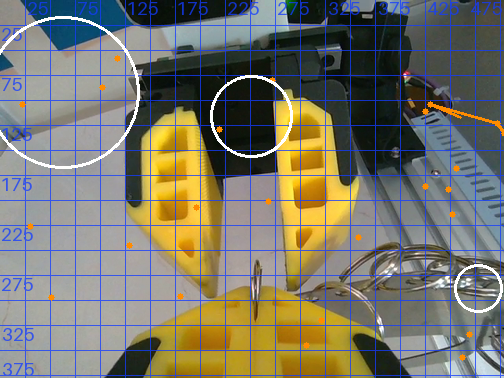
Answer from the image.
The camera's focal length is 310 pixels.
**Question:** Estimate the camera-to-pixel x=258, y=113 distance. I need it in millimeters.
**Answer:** 140 millimetres or so.

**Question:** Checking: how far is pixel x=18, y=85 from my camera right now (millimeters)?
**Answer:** I'd estimate 695 millimetres.

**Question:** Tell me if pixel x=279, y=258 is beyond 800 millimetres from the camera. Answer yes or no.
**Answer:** no

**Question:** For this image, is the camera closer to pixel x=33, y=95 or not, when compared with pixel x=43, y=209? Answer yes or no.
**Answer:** no

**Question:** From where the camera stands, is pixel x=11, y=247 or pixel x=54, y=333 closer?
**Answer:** The nearer one is pixel x=54, y=333.

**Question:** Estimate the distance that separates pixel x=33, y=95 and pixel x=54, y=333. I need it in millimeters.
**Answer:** Around 598 millimetres.

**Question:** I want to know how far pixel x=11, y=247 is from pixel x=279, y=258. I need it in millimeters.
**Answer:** Just about 422 millimetres.

